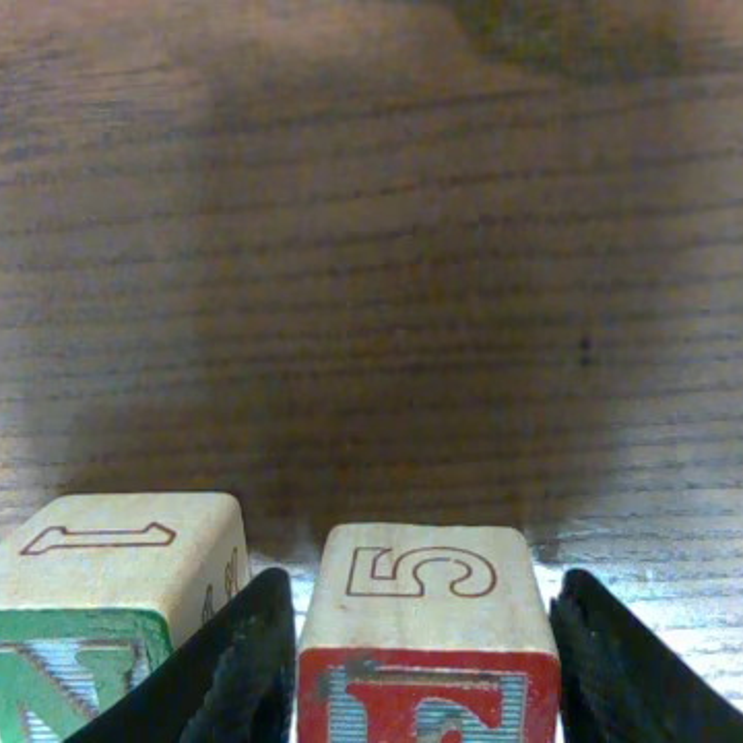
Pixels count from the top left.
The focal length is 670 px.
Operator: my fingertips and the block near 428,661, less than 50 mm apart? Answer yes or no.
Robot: yes
